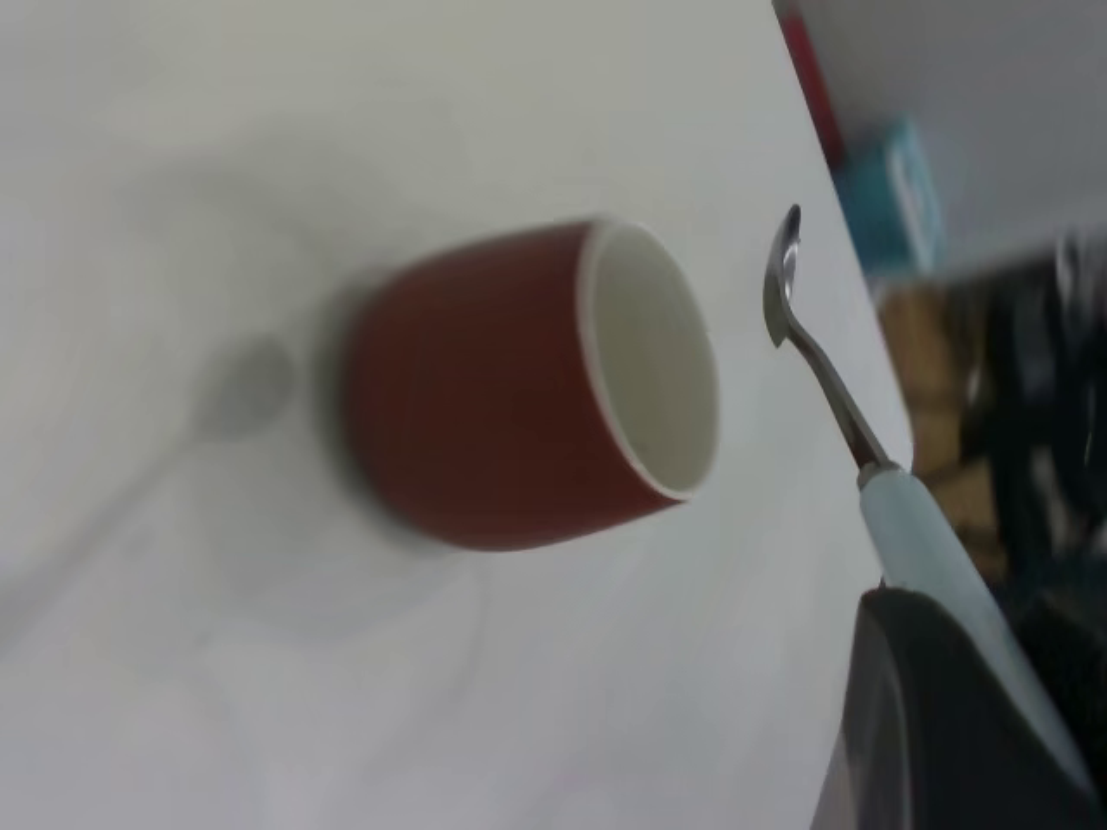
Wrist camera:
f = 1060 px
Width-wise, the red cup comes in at 10.9 cm.
